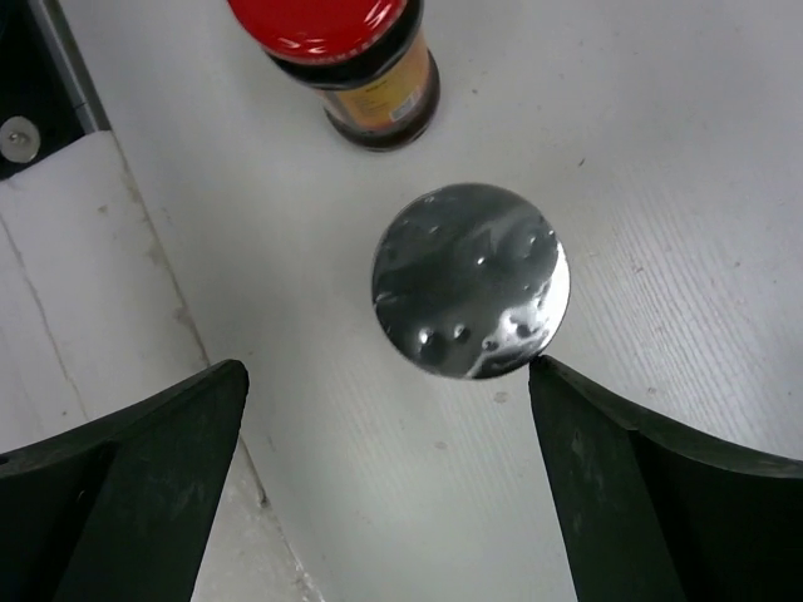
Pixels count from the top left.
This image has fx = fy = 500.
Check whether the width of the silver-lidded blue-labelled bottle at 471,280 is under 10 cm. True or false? True.
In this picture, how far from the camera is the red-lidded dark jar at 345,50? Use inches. 6.3
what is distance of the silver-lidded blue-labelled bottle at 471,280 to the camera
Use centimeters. 14.1
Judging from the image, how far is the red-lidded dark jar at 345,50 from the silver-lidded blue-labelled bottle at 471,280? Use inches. 3.4
